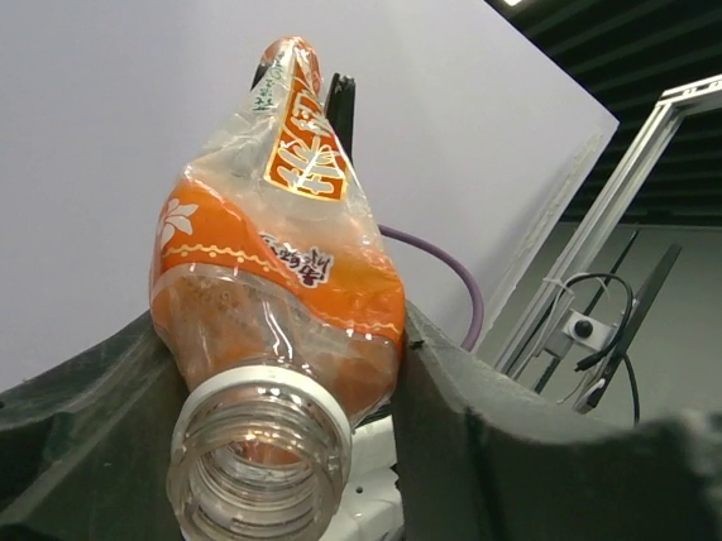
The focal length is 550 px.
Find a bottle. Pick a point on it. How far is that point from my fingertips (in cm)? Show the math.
Where the fingertips would meet: pixel (291, 306), depth ~ 14.9 cm
Bottle: pixel (278, 303), depth ~ 11.6 cm
Ahead = object depth - fingertip depth = 11.6 - 14.9 = -3.3 cm
Right of the fingertips ~ -0.2 cm
Down from the fingertips ~ -0.4 cm
Distance = sqrt(ahead**2 + right**2 + down**2) = sqrt((-3.3)**2 + (-0.2)**2 + (-0.4)**2) = 3.3 cm
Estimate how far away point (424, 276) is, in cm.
82.1
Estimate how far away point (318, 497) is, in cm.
10.7
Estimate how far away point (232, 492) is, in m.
0.10
